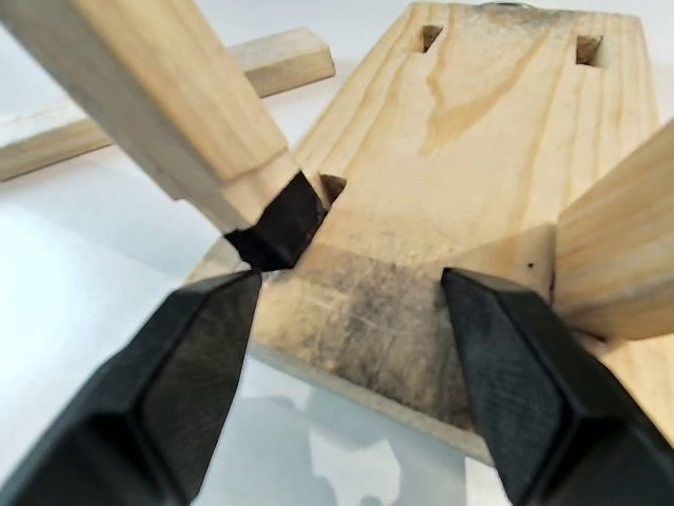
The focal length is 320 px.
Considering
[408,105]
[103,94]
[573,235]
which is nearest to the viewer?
[103,94]

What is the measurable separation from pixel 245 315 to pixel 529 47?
194 mm

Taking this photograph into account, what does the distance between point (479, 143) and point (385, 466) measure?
0.417 feet

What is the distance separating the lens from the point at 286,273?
108mm

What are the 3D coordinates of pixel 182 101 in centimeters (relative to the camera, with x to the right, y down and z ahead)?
(-3.3, -3.5, 6.7)

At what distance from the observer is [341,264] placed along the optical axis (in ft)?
0.352

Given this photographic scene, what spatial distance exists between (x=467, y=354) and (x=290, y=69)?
219 mm

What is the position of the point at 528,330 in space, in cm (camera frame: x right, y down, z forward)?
(3.5, 1.2, 6.1)

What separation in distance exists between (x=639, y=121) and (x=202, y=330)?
180 millimetres

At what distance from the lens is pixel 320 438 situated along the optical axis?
11.9cm

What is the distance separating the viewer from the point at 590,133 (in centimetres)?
12.8

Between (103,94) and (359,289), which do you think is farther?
(359,289)

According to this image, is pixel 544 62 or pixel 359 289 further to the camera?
pixel 544 62

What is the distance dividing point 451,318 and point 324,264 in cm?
4.4

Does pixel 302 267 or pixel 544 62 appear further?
pixel 544 62

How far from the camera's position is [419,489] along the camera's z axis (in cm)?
10.7

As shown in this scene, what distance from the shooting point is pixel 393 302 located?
9.9cm

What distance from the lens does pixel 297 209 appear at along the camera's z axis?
10.8cm

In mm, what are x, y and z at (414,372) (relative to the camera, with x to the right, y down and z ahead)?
(20, 29, 89)

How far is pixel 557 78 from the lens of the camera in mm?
149

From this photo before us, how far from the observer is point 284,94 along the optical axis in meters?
0.226

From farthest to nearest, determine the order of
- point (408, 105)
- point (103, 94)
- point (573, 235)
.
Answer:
point (408, 105) → point (573, 235) → point (103, 94)
